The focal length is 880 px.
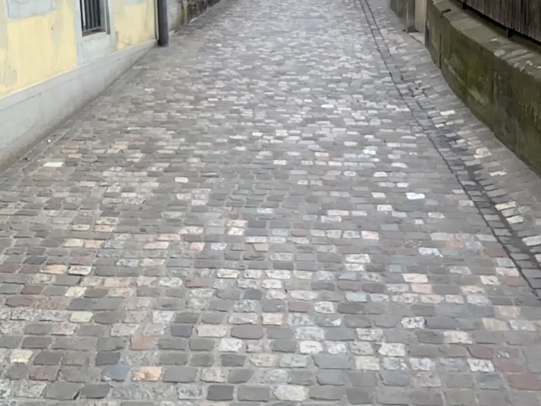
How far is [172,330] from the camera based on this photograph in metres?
3.20

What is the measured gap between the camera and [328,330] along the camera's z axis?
3.20 metres

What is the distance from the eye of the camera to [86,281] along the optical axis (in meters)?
3.59

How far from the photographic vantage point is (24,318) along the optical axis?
10.7 feet

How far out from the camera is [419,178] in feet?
16.2

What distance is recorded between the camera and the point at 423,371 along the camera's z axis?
9.60ft

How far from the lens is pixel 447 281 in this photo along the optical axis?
3.61m

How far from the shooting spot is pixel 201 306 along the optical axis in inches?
133

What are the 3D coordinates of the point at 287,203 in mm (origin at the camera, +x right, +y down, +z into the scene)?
(89, 0, 4544)

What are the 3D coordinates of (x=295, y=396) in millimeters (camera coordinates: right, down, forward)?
(79, 594, 2777)

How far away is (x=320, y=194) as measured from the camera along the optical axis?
4673 mm
